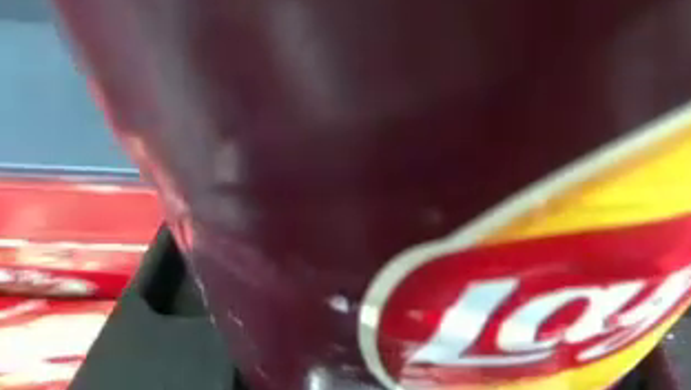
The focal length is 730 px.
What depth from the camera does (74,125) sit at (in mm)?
428

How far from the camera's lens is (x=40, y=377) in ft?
2.12

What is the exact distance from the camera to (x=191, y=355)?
0.279ft

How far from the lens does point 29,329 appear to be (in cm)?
64.4

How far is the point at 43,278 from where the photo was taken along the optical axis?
2.144 ft

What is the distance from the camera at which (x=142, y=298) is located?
3.57 inches
